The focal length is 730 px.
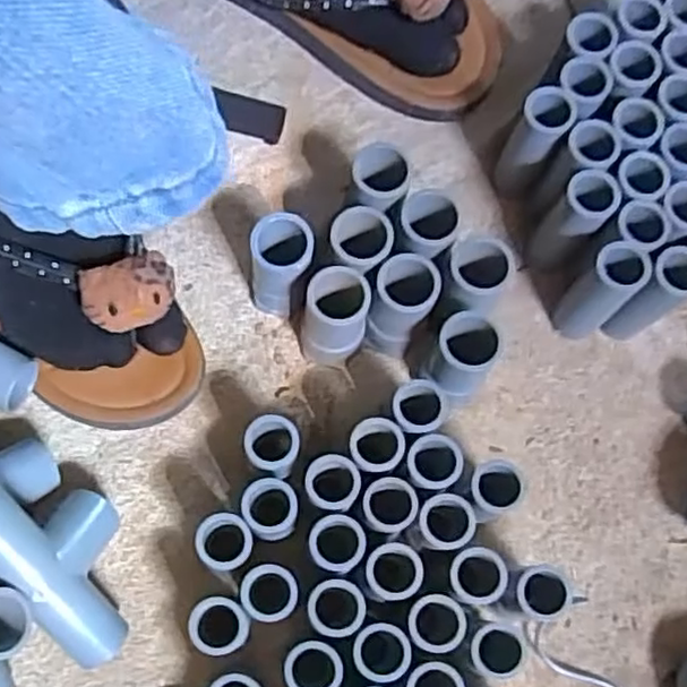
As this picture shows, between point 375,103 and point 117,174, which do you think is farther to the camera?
point 375,103

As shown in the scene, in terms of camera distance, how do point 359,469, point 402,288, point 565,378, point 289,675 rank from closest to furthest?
point 289,675, point 359,469, point 402,288, point 565,378

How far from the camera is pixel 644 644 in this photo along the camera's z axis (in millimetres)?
403

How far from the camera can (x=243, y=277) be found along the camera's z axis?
462 mm

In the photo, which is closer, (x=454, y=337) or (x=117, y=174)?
(x=117, y=174)

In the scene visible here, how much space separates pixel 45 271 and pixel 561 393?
0.999 ft

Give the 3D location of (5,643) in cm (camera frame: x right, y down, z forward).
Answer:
(-16.2, 14.2, 31.4)

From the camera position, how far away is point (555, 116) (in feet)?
1.46

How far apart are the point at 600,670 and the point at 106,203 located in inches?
13.85

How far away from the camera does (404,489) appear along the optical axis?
1.209 feet

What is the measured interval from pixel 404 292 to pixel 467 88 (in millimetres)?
165

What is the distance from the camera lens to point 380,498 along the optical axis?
0.37m

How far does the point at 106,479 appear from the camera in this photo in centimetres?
40.7

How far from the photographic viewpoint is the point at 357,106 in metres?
0.51

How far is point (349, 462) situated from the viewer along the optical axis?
1.221ft

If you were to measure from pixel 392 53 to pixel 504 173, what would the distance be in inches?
4.06

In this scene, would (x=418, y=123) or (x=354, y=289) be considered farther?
(x=418, y=123)

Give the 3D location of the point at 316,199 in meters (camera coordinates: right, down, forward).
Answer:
(-0.020, -0.087, 0.487)

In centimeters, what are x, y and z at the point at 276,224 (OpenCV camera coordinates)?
(-3.8, -6.1, 41.1)

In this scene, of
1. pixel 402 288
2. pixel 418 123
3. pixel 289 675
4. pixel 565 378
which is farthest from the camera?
pixel 418 123

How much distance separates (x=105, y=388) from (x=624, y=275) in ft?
0.95

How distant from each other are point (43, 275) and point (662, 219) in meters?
0.33

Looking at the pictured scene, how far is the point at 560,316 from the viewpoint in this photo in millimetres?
458
